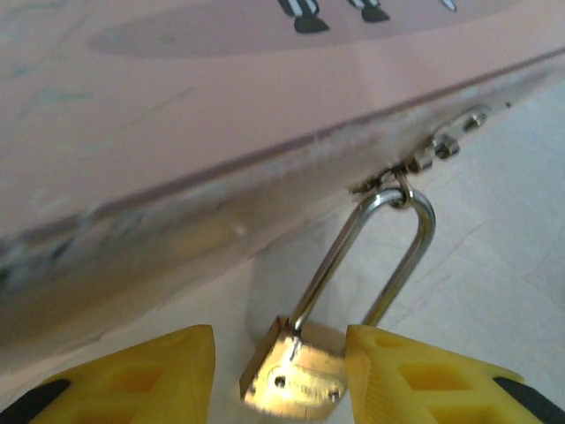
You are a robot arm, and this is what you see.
Prompt: Is the thin silver U-shaped shackle at [401, 198] to the right of the small brass padlock at [293, 379] or to the left of it, in the image? Format: JSON
Response: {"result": "right"}

Prompt: The direction from the thin silver U-shaped shackle at [401, 198] to the small brass padlock at [293, 379] in the image: down or up? Format: JSON
Response: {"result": "down"}

